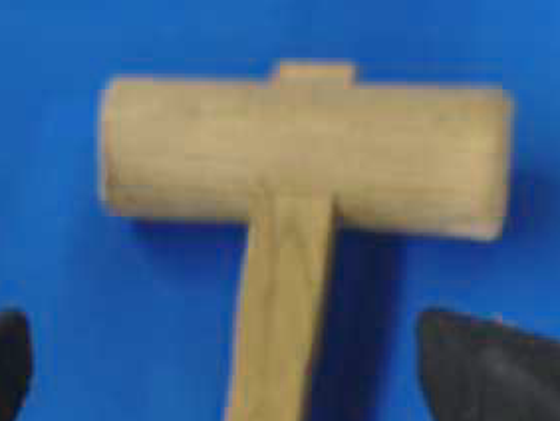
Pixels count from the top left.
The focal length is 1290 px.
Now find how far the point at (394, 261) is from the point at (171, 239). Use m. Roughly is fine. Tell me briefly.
0.07 meters
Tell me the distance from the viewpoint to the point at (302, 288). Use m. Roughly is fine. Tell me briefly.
0.35 meters.
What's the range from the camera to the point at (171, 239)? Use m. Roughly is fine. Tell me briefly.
0.39 meters from the camera.
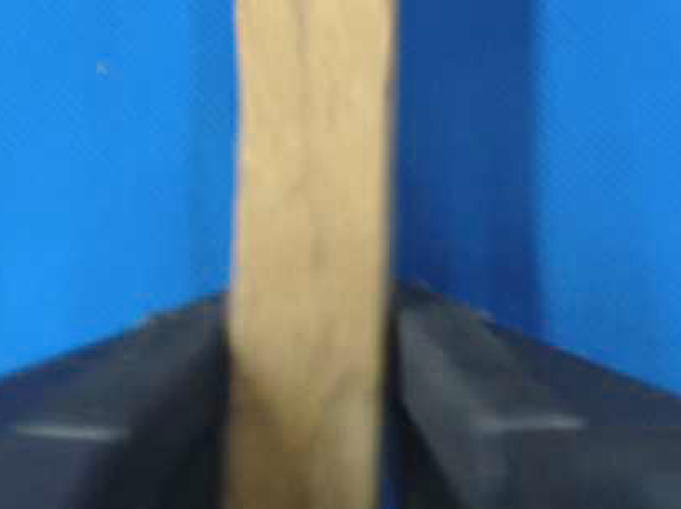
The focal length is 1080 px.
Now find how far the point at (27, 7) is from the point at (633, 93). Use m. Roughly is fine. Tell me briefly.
0.10 meters
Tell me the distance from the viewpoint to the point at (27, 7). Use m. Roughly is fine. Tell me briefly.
0.18 meters.
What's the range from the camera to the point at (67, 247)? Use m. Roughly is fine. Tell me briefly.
0.17 meters from the camera.
